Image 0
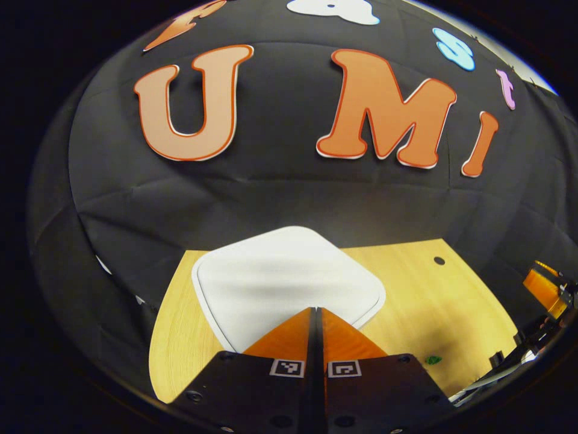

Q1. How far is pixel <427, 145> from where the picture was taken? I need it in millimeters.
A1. The depth is 396 mm.

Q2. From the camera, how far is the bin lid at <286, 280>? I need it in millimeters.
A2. 257 mm, roughly.

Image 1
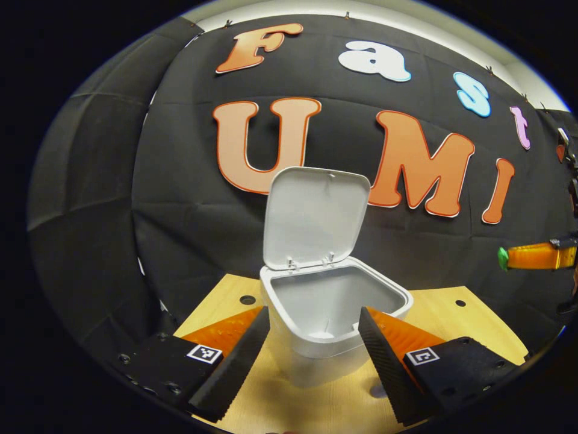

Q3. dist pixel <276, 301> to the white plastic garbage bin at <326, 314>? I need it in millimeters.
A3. The distance is about 297 mm.

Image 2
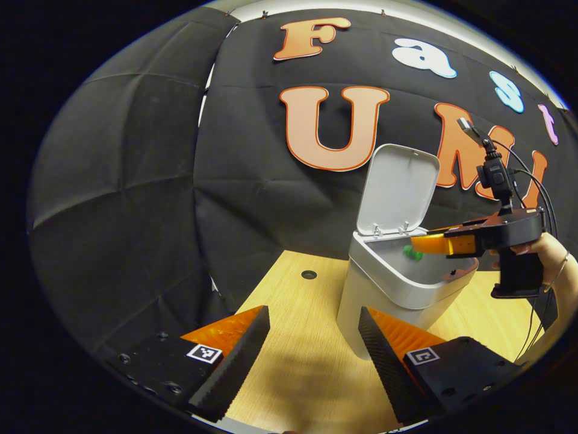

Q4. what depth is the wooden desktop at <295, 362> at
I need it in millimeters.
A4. The depth is 337 mm.

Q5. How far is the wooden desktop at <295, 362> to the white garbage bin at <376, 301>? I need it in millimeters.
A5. I get 275 mm.

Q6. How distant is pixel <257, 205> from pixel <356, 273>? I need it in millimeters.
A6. Just about 471 mm.

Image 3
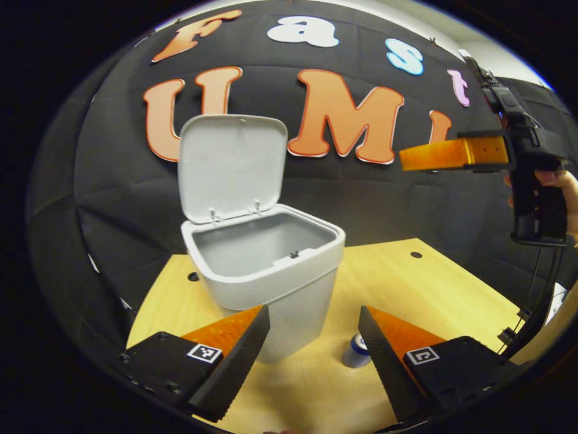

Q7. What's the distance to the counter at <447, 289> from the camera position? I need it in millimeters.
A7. The depth is 455 mm.

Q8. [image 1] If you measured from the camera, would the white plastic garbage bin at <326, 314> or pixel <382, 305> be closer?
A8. Pixel <382, 305> is closer.

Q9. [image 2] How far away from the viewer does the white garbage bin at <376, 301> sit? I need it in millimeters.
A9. The white garbage bin at <376, 301> sits about 280 mm away.

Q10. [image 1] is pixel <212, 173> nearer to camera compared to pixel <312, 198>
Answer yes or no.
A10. No.

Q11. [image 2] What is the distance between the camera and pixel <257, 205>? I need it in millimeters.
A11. Around 710 mm.

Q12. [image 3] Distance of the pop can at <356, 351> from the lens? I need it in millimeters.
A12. 245 mm or so.

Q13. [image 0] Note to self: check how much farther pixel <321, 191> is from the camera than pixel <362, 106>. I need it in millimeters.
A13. About 158 mm further away.

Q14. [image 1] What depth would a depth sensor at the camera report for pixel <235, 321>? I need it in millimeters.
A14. 115 mm.

